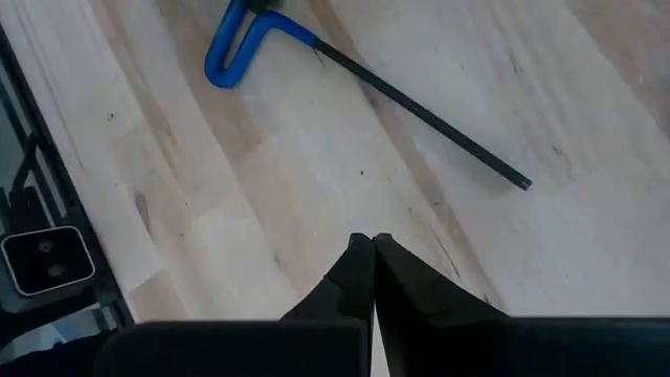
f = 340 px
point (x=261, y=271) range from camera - 20 cm
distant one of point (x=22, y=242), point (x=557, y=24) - point (x=22, y=242)
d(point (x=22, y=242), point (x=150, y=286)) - 8 cm
